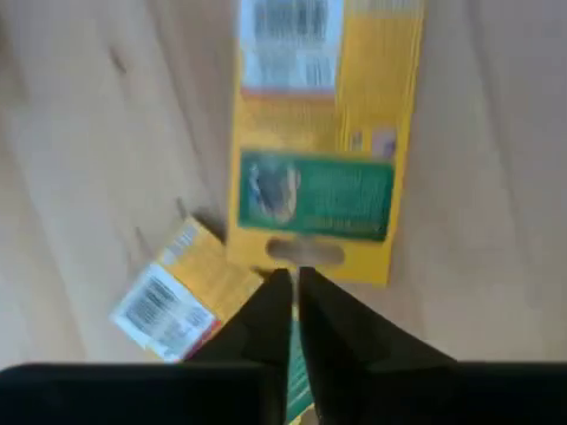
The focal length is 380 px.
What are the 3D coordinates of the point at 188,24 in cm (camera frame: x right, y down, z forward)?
(-4.3, -8.4, 16.9)

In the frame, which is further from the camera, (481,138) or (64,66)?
(64,66)

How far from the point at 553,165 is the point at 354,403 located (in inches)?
5.52

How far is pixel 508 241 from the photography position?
0.161 metres

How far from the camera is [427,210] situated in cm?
16.4

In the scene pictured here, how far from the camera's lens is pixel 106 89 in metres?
0.180

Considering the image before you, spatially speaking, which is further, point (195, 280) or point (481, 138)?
point (195, 280)

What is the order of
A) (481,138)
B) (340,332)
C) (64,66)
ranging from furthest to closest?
(64,66), (481,138), (340,332)

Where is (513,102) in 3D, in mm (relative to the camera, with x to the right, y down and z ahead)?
(89, -43, 153)

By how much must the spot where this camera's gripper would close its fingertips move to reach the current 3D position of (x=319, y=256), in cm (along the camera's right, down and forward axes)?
(1.2, 0.0, 6.3)

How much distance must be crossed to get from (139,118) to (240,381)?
17.0 centimetres

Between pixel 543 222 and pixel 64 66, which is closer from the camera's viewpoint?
pixel 543 222

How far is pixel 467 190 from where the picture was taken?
0.527ft

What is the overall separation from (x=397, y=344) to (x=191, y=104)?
0.474 feet

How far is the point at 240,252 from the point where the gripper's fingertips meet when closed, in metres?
0.072

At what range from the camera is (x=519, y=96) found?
0.152m

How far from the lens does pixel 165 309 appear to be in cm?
19.0

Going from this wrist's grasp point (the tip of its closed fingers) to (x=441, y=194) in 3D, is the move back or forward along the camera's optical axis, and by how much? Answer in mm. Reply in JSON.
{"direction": "forward", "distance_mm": 53}

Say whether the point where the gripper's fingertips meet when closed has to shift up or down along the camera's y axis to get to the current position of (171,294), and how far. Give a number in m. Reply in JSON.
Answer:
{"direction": "down", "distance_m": 0.021}

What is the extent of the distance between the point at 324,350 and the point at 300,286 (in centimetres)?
2.0

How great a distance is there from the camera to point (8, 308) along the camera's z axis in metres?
0.210

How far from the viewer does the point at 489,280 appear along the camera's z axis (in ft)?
0.539

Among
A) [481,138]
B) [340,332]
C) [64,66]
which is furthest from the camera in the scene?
[64,66]

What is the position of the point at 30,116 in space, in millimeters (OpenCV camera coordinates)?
(-131, -50, 189)

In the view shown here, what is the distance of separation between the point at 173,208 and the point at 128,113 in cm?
5.0

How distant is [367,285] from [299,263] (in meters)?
0.032

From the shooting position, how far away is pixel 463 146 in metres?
0.158
